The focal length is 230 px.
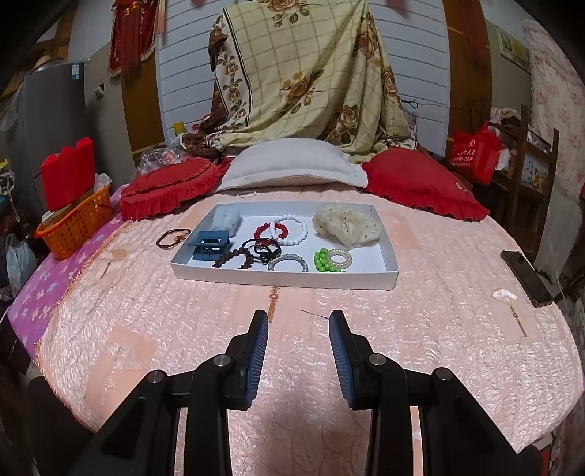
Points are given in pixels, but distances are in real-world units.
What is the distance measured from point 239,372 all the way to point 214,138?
111.8 centimetres

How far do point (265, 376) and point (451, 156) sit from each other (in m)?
1.448

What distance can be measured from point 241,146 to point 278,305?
0.856 m

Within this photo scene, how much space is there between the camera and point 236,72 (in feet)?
2.692

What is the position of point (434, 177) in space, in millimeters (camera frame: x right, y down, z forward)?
(370, -219, 485)

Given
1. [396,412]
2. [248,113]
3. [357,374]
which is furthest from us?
[248,113]

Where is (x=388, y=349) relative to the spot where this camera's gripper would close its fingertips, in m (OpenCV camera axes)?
(0.103, 0.063, 0.093)

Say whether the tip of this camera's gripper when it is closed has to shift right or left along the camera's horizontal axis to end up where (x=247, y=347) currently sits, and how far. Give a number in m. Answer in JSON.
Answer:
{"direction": "left", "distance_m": 0.020}

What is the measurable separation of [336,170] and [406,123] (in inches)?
29.06

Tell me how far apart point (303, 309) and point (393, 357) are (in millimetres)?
124

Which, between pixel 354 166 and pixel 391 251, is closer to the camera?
pixel 391 251

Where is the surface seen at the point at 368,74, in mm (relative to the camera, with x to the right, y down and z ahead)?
(348, -871, 753)

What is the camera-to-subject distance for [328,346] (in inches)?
9.22

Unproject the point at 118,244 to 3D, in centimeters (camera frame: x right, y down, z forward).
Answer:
(-43.4, -3.8, 43.2)

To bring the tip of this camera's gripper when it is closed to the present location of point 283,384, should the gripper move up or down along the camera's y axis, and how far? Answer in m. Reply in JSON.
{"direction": "down", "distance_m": 0.088}

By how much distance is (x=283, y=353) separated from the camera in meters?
0.230

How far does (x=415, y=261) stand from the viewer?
0.336 meters

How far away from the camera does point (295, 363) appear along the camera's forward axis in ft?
0.722

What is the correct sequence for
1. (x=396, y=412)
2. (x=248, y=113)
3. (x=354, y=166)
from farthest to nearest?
(x=248, y=113), (x=354, y=166), (x=396, y=412)

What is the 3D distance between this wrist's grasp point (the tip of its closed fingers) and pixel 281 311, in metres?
0.152

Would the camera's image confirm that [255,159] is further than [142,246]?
Yes

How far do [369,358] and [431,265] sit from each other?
1.051ft

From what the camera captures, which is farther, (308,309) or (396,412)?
(308,309)

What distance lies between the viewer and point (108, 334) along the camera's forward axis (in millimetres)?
236

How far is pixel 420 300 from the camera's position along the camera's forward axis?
27.2cm

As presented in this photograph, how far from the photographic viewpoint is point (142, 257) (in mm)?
378

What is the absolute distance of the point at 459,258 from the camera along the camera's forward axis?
0.334m
